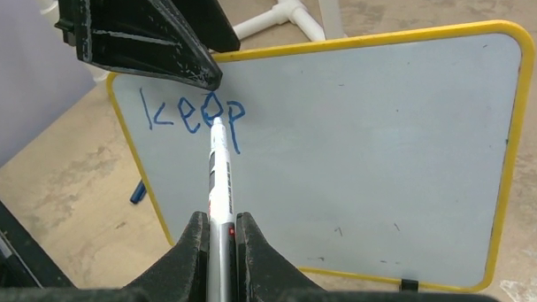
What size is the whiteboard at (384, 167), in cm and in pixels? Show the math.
Actual span ~ 28.6 cm
Endpoints: (150, 196), (515, 151)
Span in the image = sqrt((515 - 150)**2 + (196 - 151)**2) = 368 px
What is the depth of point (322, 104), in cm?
26.1
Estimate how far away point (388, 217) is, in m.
0.301
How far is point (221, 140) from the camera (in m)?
0.187
